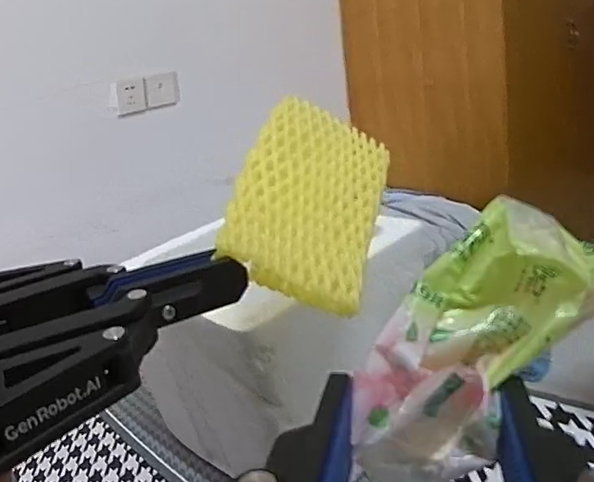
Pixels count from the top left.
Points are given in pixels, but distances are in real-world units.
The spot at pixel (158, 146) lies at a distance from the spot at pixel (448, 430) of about 1249 mm.
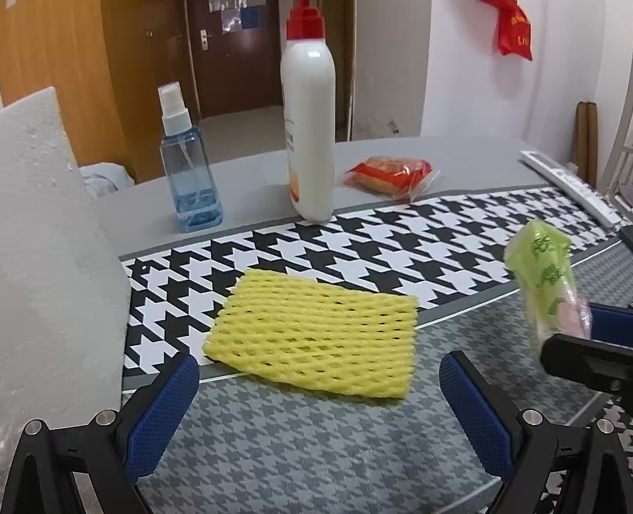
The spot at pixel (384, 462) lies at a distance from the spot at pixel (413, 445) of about 17 mm.
